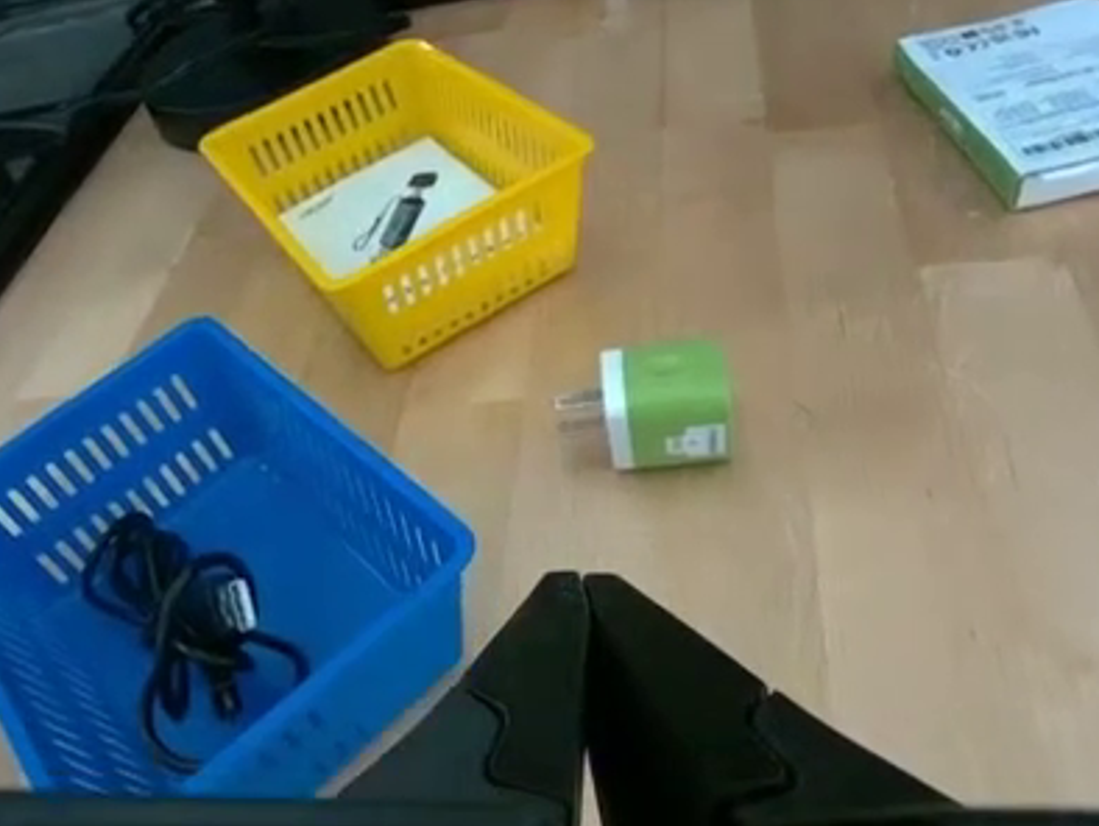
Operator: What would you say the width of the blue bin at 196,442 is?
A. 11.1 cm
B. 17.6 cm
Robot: A.
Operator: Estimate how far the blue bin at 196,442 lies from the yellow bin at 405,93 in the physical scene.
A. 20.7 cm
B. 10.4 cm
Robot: A.
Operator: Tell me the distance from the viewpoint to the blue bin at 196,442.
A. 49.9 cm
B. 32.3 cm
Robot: B.
